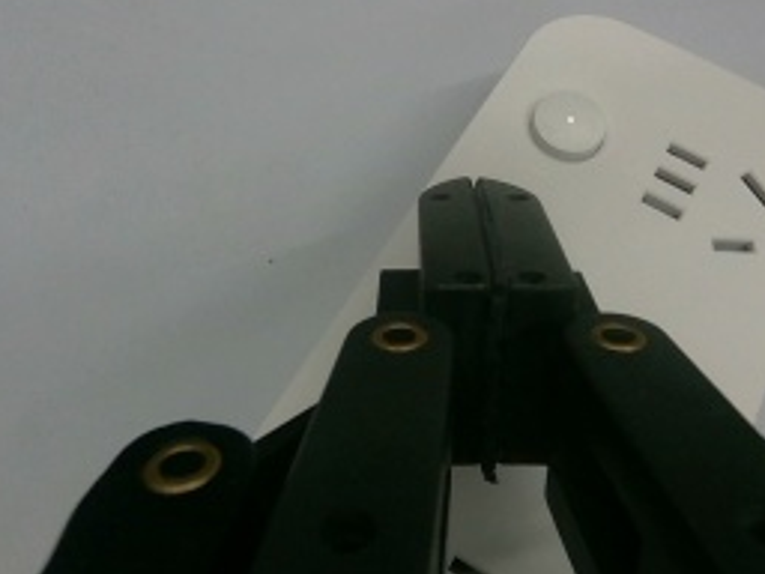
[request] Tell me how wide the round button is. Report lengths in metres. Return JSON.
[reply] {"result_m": 0.015}
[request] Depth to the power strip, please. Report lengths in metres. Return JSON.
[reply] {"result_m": 0.124}
